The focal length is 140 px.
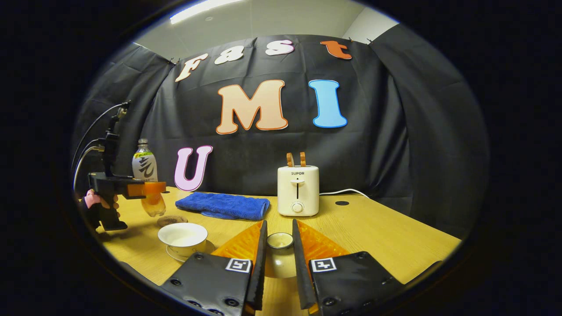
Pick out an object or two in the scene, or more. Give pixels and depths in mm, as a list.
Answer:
- pale teacup lid (279, 253): 105 mm
- toaster (298, 191): 416 mm

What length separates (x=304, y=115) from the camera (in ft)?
2.182

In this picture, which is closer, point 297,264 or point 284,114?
point 297,264

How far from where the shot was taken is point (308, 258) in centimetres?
7.4

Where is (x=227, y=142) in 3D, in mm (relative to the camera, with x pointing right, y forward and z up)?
(-302, 743, 121)

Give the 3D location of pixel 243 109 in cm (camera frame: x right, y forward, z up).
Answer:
(-20.6, 69.9, 31.7)

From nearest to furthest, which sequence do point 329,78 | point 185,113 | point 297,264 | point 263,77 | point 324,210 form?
point 297,264, point 324,210, point 329,78, point 263,77, point 185,113

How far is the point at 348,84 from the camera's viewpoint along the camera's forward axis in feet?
1.980

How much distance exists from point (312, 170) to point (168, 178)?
96.7 centimetres

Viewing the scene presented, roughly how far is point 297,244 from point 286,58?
98.0cm

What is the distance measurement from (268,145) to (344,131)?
0.390 metres

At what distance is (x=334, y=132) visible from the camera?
0.645m

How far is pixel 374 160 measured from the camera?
602 mm

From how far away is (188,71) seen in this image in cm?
75.4

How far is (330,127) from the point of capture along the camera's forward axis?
0.647 meters

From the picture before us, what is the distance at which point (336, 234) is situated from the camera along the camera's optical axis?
0.930 ft

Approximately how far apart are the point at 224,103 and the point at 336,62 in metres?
0.738

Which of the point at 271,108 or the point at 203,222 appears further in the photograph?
the point at 271,108
